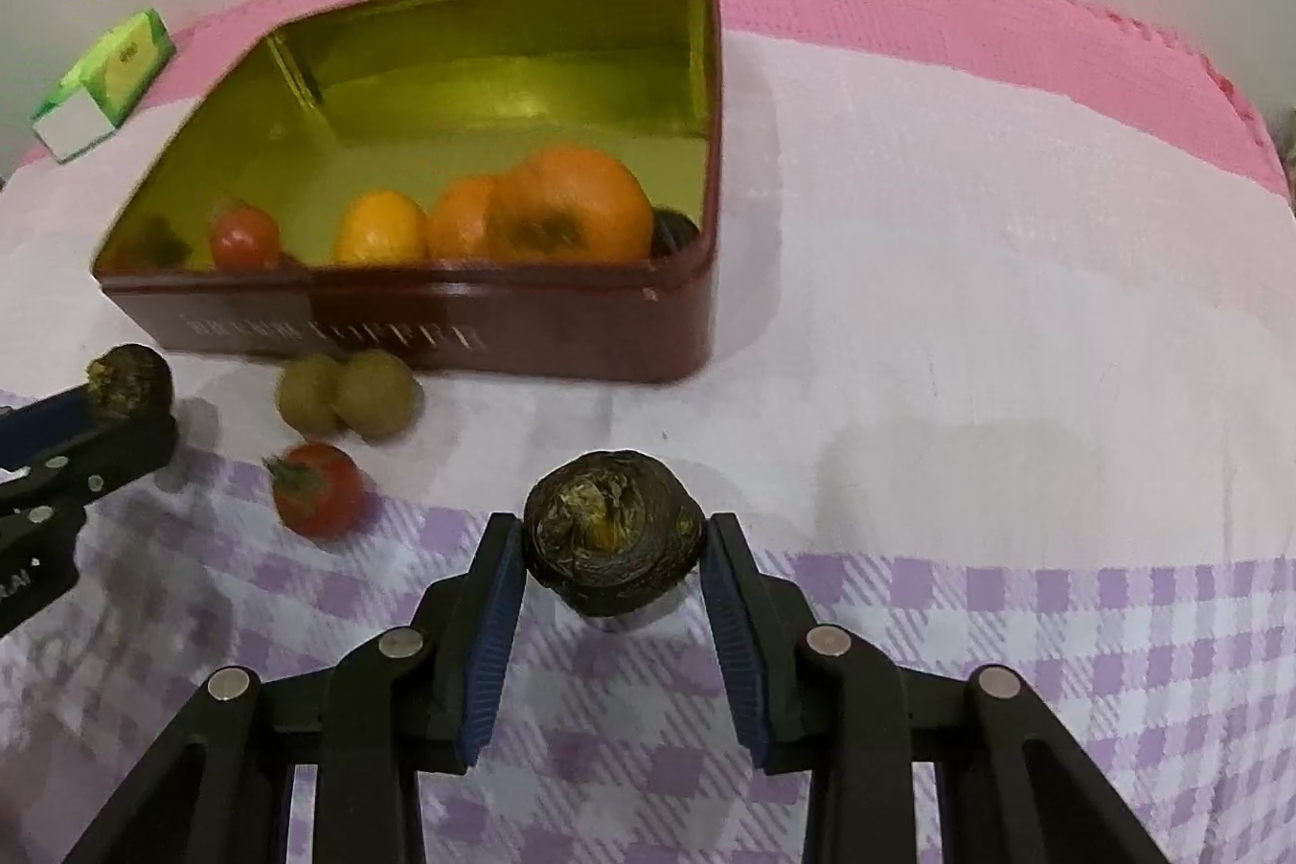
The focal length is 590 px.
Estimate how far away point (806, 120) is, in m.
0.223
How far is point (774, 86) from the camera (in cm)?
23.5
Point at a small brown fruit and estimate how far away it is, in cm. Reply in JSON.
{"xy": [376, 389], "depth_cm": 16.1}
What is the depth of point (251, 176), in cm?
25.3
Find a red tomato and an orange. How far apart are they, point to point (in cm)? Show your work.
Red tomato: at (318, 484), depth ~ 14.0 cm
Orange: at (568, 203), depth ~ 13.0 cm
Gap across the image ~ 9.5 cm
Depth gap = 14.0 - 13.0 = 1.0 cm
Straight-line distance = sqrt(gap across the image**2 + depth gap**2) = sqrt(9.5**2 + 1.0**2) = 9.6 cm
